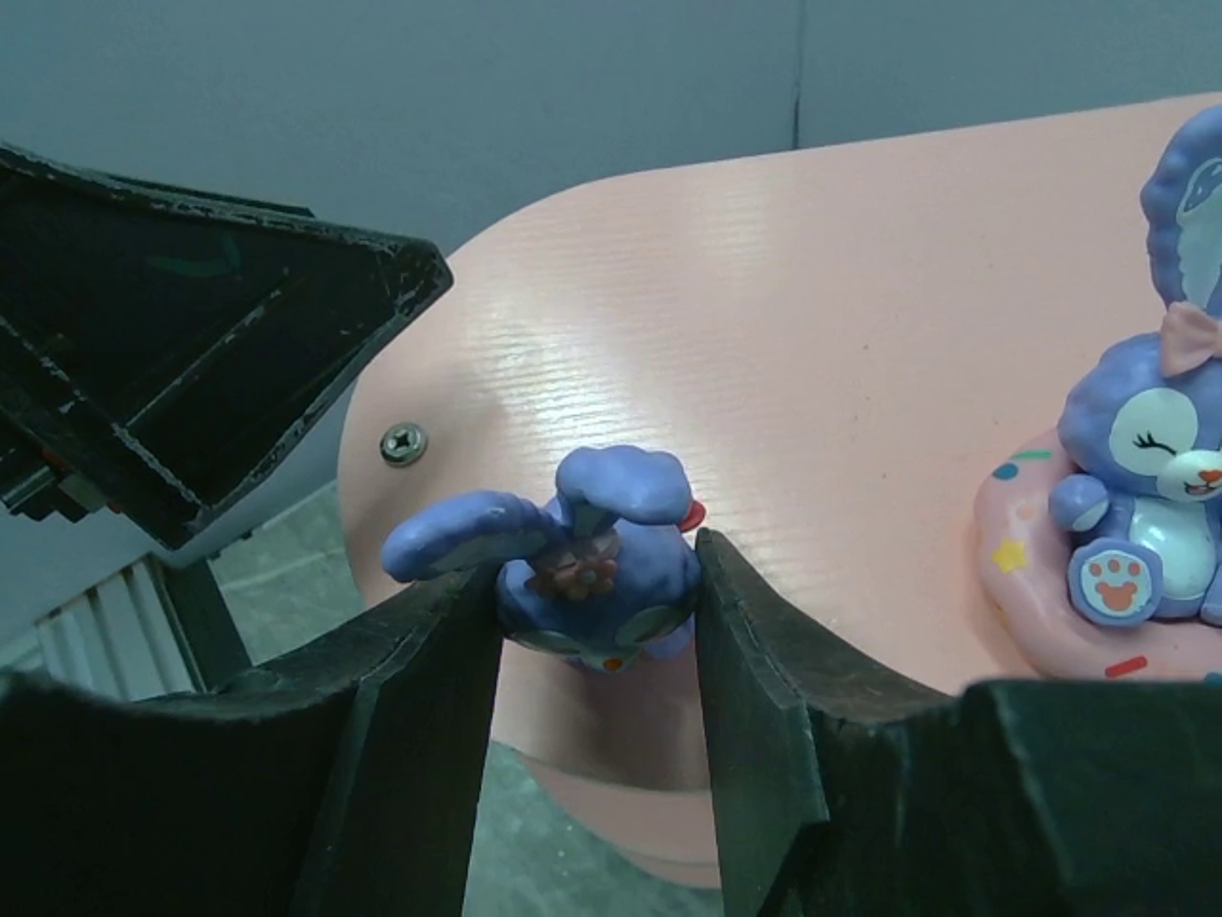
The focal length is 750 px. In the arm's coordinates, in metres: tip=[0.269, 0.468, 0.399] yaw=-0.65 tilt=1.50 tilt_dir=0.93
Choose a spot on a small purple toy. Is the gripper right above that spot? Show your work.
Small purple toy: pixel (600, 574)
Spot straight below the gripper: (598, 547)
Error right in the image ≈ 0.004 m
Error up in the image ≈ -0.013 m
Image right, in the arm's axes = (cos(yaw), sin(yaw)) = (cos(-0.65), sin(-0.65)) = (0.796, -0.605)
Image up, in the arm's axes = (-sin(yaw), cos(yaw)) = (0.605, 0.796)
Move = error right · image right + error up · image up = 0.004 · (0.796, -0.605) + (-0.013) · (0.605, 0.796) = (-0.005, -0.013) m
Goal = tip + move = (0.269, 0.468) + (-0.005, -0.013) = (0.264, 0.455) m
Length of the move = √((-0.005)² + (-0.013)²) = 0.014 m
Lined up (within 0.02 m)? 0.014 < 0.02, so yes
